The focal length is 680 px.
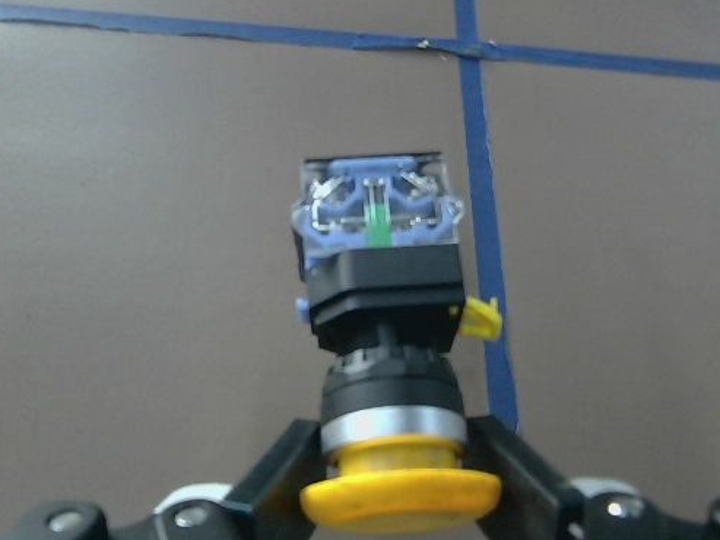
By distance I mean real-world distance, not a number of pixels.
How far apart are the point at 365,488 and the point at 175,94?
0.619 feet

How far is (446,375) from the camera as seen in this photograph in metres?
0.137

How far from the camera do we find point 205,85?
0.262 metres

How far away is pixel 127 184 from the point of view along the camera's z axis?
0.238m

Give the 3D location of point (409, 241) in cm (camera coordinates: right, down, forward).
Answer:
(1.1, -0.6, 15.0)

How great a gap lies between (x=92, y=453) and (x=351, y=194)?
110 millimetres

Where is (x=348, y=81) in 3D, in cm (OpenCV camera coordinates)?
(-0.5, -7.4, 27.0)

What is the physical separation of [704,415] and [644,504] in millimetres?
132

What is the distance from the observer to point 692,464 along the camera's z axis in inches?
8.28

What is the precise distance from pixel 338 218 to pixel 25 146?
148 mm

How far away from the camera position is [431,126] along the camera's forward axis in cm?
26.3

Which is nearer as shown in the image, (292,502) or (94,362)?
(292,502)

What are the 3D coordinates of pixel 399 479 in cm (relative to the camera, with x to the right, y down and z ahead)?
(0.7, 3.7, 11.9)

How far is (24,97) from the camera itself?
0.252 metres

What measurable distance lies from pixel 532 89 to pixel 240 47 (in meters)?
0.117

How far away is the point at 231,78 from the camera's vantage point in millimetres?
265

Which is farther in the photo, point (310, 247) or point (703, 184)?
point (703, 184)

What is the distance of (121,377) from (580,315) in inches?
5.89

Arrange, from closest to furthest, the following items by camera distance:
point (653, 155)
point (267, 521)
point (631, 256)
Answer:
point (267, 521), point (631, 256), point (653, 155)

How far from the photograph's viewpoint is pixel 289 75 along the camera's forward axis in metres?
0.268

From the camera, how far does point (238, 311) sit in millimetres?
220

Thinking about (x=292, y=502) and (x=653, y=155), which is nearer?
(x=292, y=502)

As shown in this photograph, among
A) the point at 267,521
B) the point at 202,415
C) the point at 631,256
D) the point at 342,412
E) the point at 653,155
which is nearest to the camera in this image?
the point at 267,521
